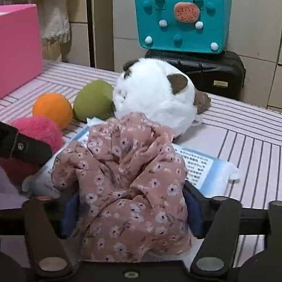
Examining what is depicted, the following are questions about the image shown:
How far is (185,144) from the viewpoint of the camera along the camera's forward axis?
0.258m

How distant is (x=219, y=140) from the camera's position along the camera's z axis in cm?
26.5

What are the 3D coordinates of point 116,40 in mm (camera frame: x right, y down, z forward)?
(-107, -440, 1108)

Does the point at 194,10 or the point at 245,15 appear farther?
the point at 245,15

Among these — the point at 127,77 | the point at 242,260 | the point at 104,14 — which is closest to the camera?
the point at 242,260

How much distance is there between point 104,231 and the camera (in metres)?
0.108

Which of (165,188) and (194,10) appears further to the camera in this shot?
(194,10)

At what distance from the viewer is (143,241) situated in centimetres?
10.7

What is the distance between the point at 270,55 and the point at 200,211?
39.96 inches

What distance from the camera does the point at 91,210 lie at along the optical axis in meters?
0.116

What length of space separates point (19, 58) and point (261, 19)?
88.3cm

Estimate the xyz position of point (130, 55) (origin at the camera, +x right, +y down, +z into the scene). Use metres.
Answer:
(-0.045, -0.375, 1.124)

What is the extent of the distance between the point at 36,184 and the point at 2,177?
0.048 metres

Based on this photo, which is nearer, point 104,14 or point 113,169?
point 113,169

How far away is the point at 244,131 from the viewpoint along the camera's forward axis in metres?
0.279

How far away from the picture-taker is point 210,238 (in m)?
0.069

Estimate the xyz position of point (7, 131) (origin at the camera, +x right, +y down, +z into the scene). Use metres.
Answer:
(-0.074, -0.005, 0.135)

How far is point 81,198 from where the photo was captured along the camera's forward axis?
0.120 m

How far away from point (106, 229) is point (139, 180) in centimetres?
3.1

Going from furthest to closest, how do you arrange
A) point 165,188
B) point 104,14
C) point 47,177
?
point 104,14 > point 47,177 > point 165,188

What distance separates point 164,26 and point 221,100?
0.602 metres

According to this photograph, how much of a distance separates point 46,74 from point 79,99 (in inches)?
6.43

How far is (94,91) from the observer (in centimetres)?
26.3
